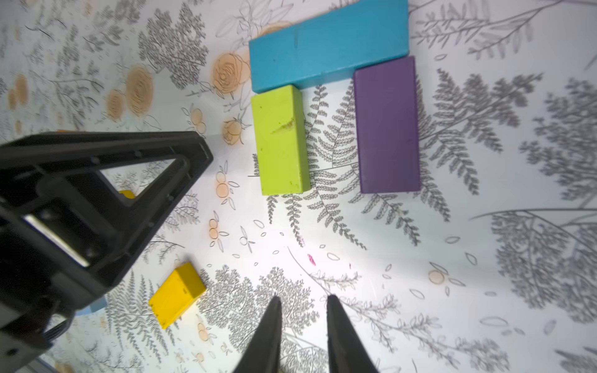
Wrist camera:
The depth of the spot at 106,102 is 21 centimeters.
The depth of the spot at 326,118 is 13 centimeters.
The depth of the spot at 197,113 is 17 centimeters.
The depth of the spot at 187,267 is 18 centimeters.
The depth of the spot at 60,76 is 24 centimeters.
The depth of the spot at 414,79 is 9 centimeters.
